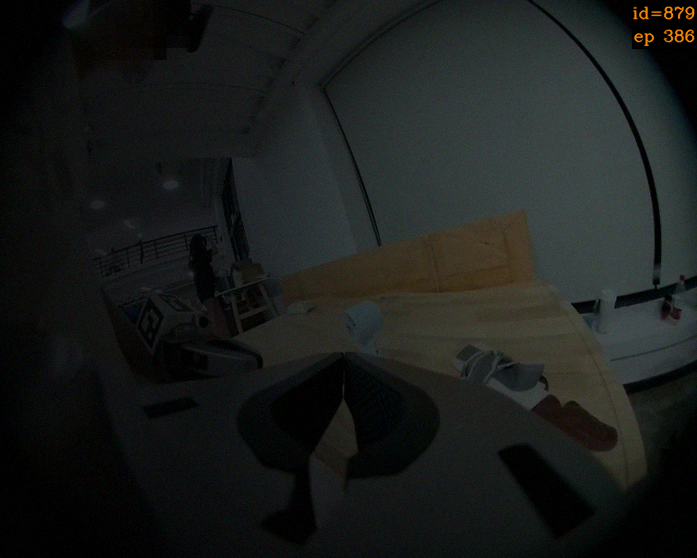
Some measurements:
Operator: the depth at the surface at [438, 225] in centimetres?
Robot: 87.2 centimetres
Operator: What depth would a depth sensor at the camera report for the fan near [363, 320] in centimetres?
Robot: 26.4 centimetres
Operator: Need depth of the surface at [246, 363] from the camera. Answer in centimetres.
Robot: 15.9 centimetres
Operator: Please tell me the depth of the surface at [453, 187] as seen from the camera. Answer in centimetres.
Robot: 74.8 centimetres
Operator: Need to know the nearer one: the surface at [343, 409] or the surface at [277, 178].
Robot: The surface at [343, 409]
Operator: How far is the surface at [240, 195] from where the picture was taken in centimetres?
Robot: 241.1 centimetres
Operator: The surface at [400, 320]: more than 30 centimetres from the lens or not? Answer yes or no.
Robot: Yes
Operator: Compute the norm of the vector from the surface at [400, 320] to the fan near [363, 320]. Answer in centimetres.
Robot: 34.0 centimetres
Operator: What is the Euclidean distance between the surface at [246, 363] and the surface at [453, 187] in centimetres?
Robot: 107.9 centimetres
